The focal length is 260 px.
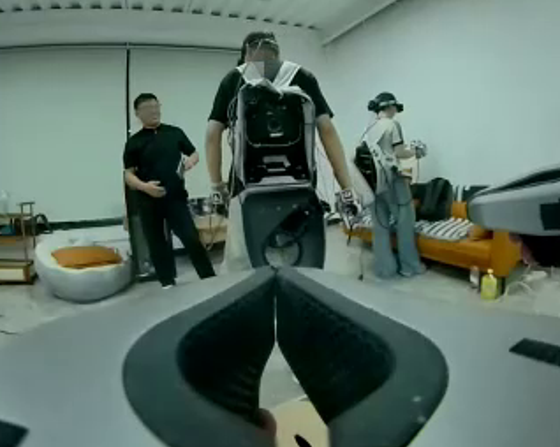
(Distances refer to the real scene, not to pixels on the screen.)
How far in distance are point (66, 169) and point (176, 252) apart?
1.654 metres

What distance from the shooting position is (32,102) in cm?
216.9

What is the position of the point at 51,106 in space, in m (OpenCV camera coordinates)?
(-2.705, -1.193, 2.295)

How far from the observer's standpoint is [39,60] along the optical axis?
6.750 ft

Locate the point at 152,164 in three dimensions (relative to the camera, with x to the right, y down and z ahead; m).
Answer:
(-0.979, -0.414, 1.871)

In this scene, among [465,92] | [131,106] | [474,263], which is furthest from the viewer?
[131,106]

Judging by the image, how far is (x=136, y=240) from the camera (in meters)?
2.368

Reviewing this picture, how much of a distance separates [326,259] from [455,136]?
72.13 inches

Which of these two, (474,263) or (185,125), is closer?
(474,263)

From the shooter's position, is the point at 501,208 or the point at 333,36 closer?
the point at 501,208

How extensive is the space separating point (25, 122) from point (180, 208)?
7.747 feet

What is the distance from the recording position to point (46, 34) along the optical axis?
1883 millimetres

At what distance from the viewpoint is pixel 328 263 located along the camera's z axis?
2.809 meters

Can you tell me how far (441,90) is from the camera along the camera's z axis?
7.372ft

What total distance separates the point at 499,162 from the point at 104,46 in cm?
449.1

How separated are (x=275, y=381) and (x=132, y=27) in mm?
3629

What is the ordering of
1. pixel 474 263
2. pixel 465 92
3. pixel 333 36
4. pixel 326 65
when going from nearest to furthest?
pixel 474 263, pixel 465 92, pixel 333 36, pixel 326 65

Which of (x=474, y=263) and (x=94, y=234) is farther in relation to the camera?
(x=94, y=234)

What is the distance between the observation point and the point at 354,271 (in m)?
2.548

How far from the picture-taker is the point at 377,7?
7.552 feet

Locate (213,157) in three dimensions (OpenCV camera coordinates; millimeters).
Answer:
(-310, -300, 1188)

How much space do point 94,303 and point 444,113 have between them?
369.7cm

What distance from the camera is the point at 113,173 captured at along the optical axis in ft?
9.281
